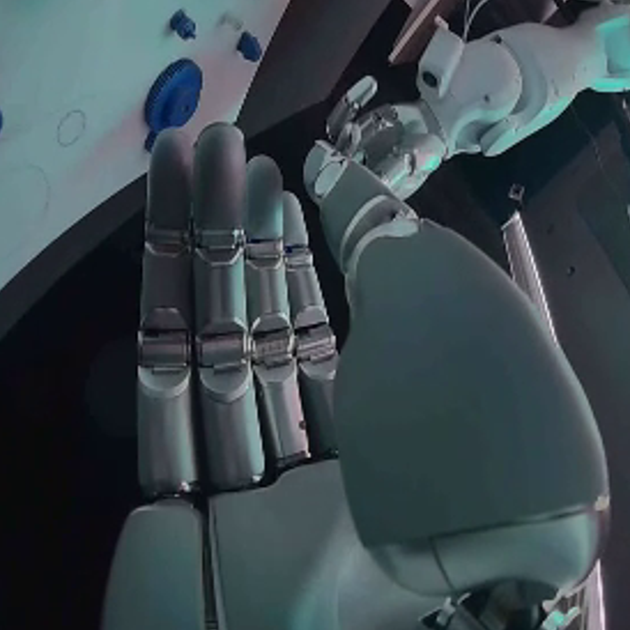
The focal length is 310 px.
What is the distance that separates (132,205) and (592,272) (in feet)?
7.310

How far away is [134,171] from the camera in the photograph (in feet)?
0.898

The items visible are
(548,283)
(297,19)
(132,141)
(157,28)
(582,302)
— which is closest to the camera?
(157,28)

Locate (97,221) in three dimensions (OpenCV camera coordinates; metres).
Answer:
(-0.225, -0.069, 0.272)

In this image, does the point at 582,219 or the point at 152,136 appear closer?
the point at 152,136

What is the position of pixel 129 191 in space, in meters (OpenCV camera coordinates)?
(-0.201, -0.099, 0.293)

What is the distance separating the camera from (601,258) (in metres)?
1.376

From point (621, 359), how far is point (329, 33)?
5.941 ft

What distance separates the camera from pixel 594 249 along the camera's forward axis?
1448 millimetres

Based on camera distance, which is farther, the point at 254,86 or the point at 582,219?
the point at 582,219

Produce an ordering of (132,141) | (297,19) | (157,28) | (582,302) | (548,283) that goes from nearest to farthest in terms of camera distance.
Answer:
1. (157,28)
2. (132,141)
3. (297,19)
4. (582,302)
5. (548,283)

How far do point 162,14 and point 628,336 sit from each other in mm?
1996

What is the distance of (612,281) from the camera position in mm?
1260

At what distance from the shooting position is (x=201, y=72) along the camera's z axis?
0.242 meters

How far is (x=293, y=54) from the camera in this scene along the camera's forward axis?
0.404m

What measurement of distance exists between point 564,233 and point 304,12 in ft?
7.544

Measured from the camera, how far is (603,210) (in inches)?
56.46

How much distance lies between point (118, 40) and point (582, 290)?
2.224 meters

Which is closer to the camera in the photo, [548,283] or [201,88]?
[201,88]

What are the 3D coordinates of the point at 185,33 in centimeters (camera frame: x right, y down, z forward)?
(-10.4, -16.2, 18.3)

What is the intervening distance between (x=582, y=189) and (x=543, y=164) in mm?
641

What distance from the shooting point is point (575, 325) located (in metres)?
1.453

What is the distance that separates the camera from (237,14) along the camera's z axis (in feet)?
0.772
